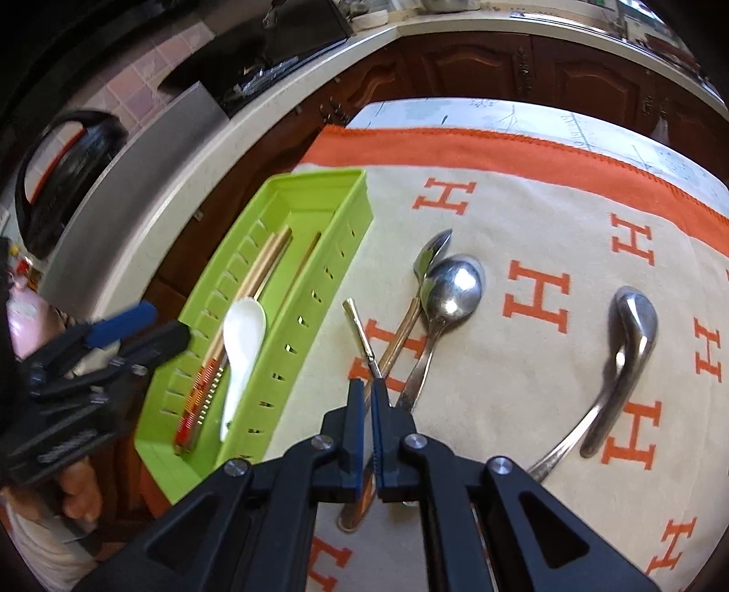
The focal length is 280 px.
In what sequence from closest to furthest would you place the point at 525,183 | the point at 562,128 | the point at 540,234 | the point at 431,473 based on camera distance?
the point at 431,473 → the point at 540,234 → the point at 525,183 → the point at 562,128

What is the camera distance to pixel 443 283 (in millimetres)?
176

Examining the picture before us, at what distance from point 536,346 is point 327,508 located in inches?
6.58

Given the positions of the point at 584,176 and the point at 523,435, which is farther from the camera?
the point at 584,176

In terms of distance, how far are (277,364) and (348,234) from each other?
11.1cm

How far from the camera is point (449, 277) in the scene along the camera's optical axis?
176 millimetres

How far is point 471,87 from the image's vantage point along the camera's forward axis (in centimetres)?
54.3

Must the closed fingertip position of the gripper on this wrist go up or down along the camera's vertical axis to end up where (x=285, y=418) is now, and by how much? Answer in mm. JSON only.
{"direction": "down", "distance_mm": 39}

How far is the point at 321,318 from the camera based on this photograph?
20.6 centimetres

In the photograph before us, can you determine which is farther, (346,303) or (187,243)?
(187,243)

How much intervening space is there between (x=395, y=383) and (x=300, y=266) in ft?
0.434

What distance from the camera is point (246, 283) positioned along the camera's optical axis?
0.821 ft

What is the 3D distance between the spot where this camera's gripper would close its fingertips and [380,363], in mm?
48

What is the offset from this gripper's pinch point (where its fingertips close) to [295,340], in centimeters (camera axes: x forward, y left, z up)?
(5.5, 4.9, 1.8)

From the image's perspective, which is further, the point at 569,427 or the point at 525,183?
the point at 525,183

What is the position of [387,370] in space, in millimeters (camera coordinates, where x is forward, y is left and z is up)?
(173, -14, -36)

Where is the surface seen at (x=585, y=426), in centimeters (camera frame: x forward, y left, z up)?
(11.4, -12.8, -6.5)

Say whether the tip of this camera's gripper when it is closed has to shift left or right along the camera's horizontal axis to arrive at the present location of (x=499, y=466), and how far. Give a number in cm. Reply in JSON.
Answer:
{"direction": "right", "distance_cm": 3.7}

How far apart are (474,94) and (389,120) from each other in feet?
1.632

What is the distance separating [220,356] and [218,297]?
0.055 meters

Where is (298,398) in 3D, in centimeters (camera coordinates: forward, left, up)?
(18.8, 4.8, -6.0)

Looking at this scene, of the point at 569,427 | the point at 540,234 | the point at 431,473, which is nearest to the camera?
the point at 431,473

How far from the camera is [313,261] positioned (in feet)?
0.575

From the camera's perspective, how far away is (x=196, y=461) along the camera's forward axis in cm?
19.0

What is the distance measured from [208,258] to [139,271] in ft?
0.355

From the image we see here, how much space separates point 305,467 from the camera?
6.7 cm

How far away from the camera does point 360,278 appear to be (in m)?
0.214
